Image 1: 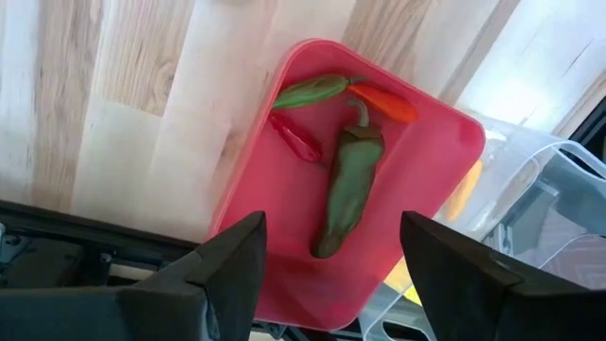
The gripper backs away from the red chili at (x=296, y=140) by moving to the right.
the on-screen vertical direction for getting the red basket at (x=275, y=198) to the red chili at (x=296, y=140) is up
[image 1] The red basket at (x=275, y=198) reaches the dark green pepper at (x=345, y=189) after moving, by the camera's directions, 2 inches right, 0 inches up and 1 inch back.
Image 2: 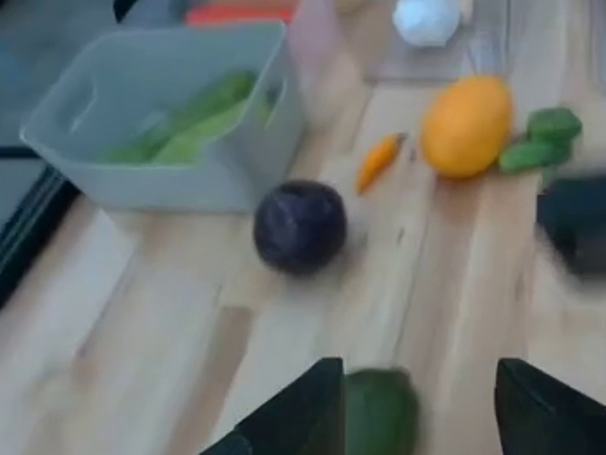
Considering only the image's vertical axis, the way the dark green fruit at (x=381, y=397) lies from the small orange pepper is down.
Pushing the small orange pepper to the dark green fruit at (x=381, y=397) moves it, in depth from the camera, closer
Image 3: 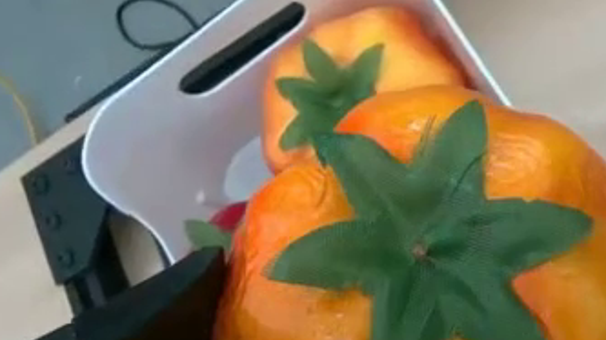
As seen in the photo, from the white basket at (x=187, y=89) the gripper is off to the right.
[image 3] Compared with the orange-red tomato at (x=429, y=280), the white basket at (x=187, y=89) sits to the left in the photo.
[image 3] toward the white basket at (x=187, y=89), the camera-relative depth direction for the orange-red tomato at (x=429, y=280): farther
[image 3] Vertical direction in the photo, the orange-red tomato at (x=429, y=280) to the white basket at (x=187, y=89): up.
